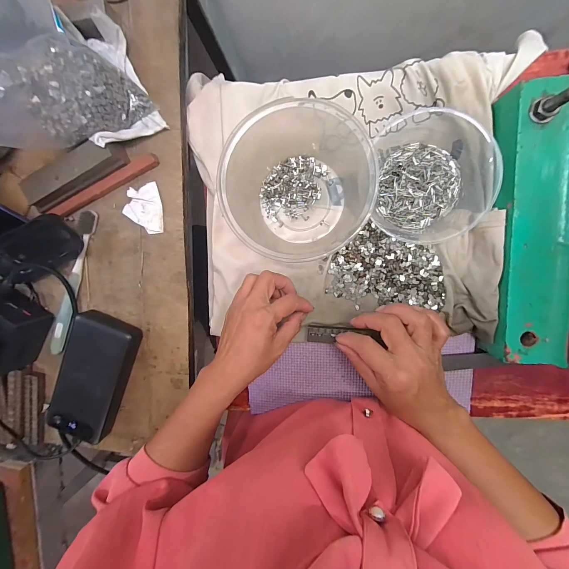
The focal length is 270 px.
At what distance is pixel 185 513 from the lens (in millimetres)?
218

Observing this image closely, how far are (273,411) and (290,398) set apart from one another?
0.092ft

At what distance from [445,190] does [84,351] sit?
435 mm

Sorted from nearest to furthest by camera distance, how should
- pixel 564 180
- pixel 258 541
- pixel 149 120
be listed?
pixel 258 541
pixel 564 180
pixel 149 120

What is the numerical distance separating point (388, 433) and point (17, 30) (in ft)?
1.64

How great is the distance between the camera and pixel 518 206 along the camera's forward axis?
252mm

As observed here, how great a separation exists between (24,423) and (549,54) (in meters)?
0.74

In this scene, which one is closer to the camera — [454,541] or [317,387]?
[454,541]

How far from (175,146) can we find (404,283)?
29.0cm

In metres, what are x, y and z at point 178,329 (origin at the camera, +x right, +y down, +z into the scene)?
(-0.127, 0.054, 0.328)

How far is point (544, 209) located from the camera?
247mm

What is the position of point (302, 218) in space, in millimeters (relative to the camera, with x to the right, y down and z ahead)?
(21, -79, 325)

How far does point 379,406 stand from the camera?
0.999ft

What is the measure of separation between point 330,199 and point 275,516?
294 mm

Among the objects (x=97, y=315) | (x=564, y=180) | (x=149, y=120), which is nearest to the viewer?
(x=564, y=180)

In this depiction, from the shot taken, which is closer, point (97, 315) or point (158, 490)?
point (158, 490)

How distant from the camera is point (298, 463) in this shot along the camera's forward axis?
21.7cm

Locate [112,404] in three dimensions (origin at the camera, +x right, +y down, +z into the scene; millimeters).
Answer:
(-210, 146, 335)

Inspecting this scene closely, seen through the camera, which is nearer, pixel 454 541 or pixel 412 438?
pixel 454 541

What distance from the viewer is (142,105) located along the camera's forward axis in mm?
284

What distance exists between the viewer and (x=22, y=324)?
1.008 feet

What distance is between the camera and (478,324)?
29.0cm

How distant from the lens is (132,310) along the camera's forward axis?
0.33 m
